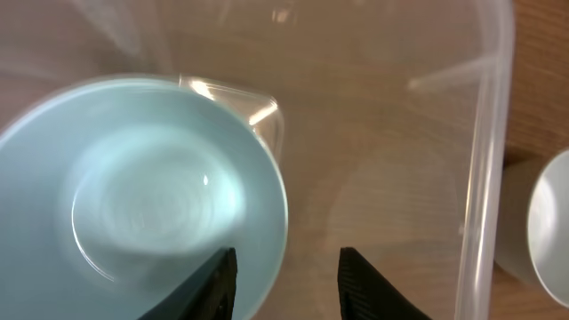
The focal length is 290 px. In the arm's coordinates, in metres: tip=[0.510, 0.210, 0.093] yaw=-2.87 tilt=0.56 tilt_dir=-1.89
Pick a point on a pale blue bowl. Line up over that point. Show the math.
Pale blue bowl: pixel (82, 272)
Spot straight below the gripper: (232, 217)
Gap right in the picture ≈ -0.076 m
Gap up in the picture ≈ -0.018 m
Picture right, in the arm's axes = (cos(yaw), sin(yaw)) = (cos(-2.87), sin(-2.87)) = (-0.963, -0.268)
Picture up, in the arm's axes = (-sin(yaw), cos(yaw)) = (0.268, -0.963)
Move = gap right × picture right + gap up × picture up = -0.076 × (-0.963, -0.268) + (-0.018) × (0.268, -0.963) = (0.068, 0.038) m
Goal = tip + move = (0.510, 0.210) + (0.068, 0.038) = (0.578, 0.248) m
Distance to move = √(0.068² + 0.038²) = 0.078 m
Lined up before moving (within 0.02 m)? 0.078 ≥ 0.02, so no
